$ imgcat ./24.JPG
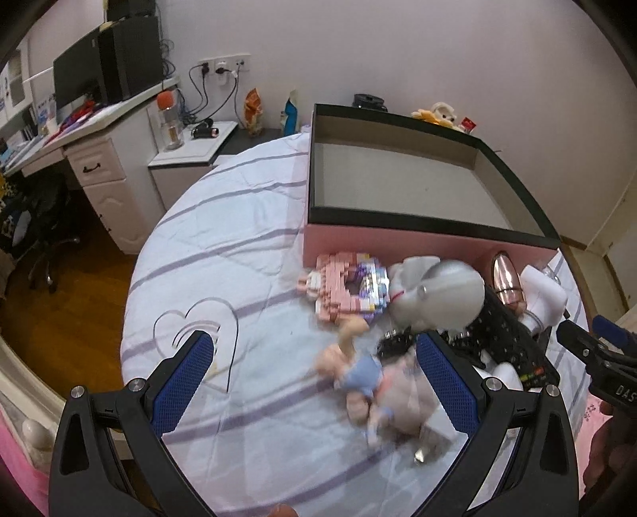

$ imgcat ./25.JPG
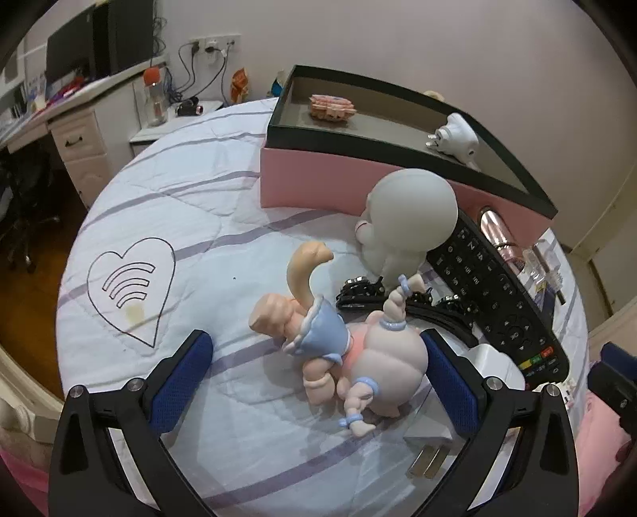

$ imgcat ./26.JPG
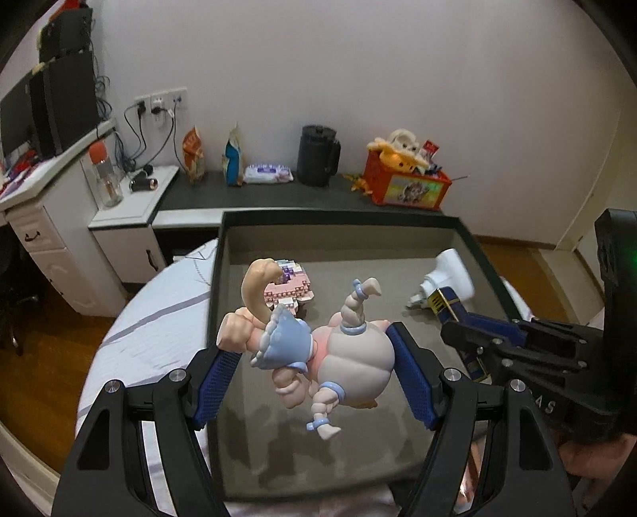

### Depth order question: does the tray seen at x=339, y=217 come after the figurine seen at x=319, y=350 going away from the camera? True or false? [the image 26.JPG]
true

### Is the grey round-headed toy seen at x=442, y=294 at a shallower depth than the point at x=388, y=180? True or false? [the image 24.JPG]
true

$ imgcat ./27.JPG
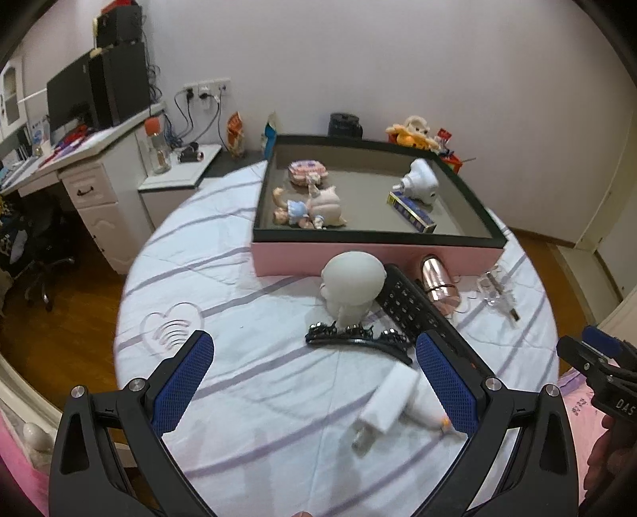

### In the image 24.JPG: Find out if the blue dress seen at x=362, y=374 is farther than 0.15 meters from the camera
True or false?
false

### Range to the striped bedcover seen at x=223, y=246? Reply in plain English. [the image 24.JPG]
Estimated at 0.199 meters.

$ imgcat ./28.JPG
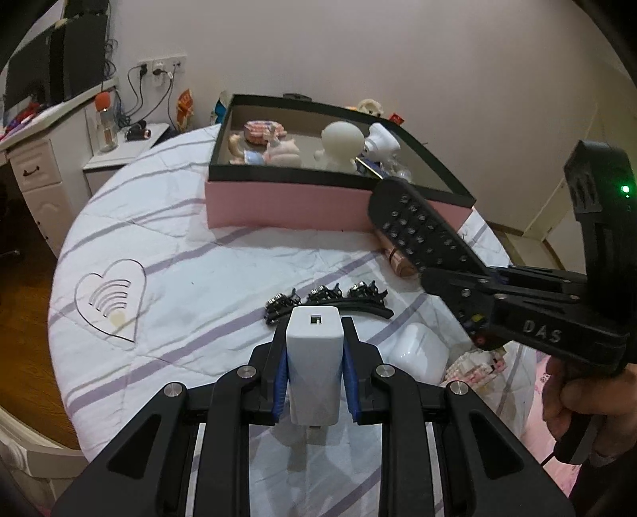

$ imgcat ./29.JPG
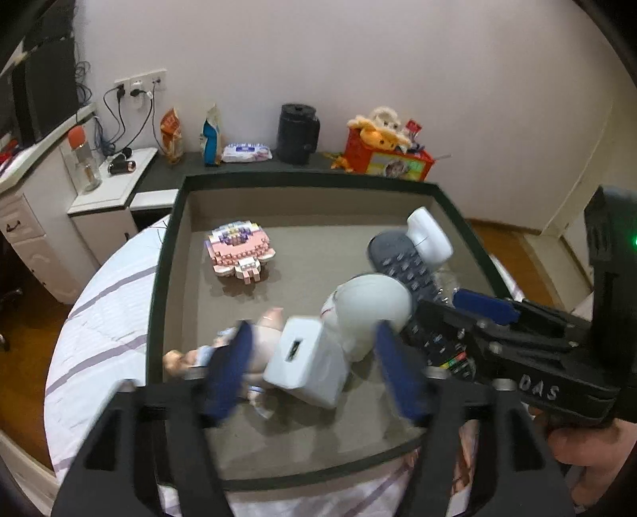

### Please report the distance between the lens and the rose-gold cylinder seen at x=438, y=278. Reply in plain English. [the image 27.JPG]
I'd say 0.206 meters.

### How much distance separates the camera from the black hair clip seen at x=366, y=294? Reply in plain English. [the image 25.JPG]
Roughly 0.125 meters.

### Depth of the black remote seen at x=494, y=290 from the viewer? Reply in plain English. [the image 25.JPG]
It's about 0.121 meters away.

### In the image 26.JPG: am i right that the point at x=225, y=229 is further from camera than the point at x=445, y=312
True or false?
true

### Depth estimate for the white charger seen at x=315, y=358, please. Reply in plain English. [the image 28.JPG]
Somewhere near 0.089 meters.

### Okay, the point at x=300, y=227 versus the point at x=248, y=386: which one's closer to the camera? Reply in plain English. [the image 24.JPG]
The point at x=248, y=386, I think.

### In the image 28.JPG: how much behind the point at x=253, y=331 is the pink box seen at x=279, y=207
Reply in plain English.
0.049 meters, approximately.

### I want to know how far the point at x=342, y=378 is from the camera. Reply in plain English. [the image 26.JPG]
That's 0.086 meters.

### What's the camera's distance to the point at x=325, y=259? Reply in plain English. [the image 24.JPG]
Roughly 0.181 meters from the viewpoint.

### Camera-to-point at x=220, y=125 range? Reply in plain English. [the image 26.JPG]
0.842 meters or so.

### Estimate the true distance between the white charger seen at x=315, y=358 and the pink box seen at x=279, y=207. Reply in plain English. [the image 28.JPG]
Straight line: 0.136 meters.

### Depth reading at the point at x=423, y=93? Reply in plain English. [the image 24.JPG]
0.863 meters from the camera.

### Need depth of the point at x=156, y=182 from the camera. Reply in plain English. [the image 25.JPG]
Roughly 0.160 meters from the viewpoint.

